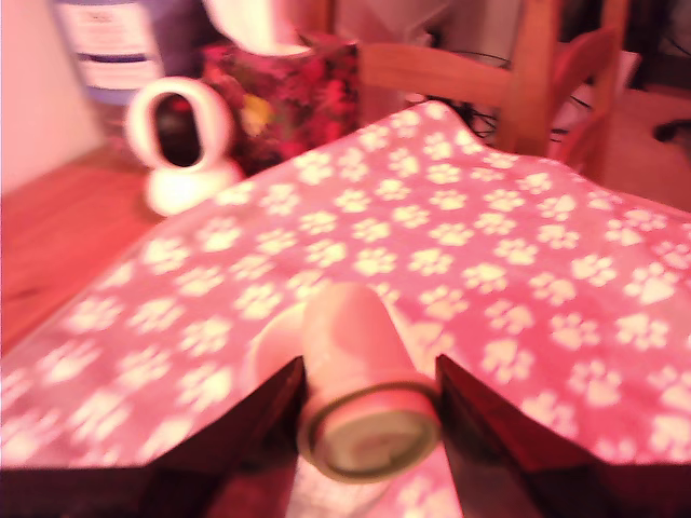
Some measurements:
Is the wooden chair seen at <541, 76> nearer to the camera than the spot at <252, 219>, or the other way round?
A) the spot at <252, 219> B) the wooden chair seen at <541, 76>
A)
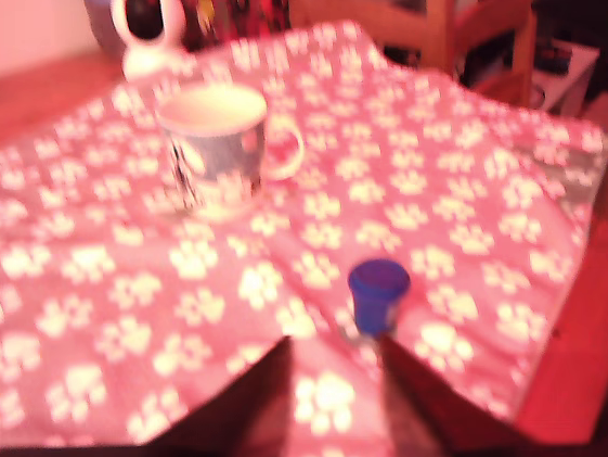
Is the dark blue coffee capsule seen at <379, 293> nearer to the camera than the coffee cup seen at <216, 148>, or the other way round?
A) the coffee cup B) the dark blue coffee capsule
B)
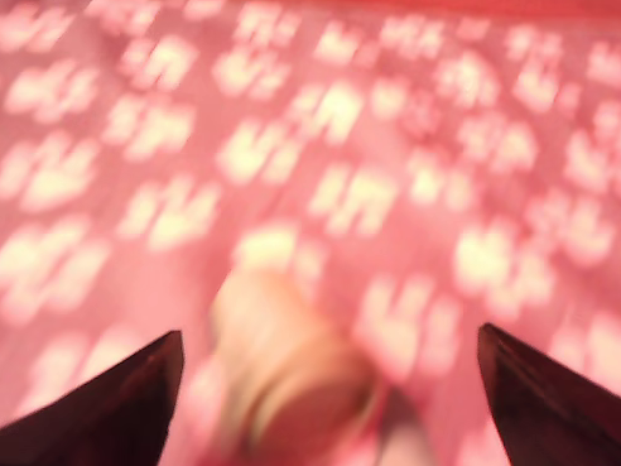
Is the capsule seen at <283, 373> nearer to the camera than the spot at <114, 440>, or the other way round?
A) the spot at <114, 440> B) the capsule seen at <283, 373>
A)
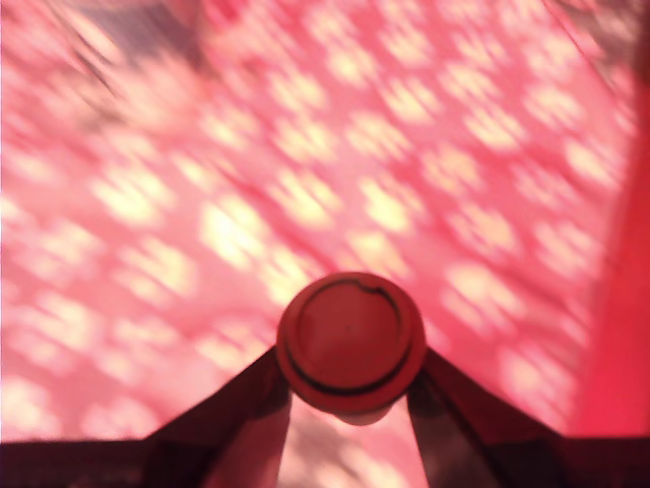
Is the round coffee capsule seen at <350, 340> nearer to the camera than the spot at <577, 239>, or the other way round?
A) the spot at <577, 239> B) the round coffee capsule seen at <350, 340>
B)
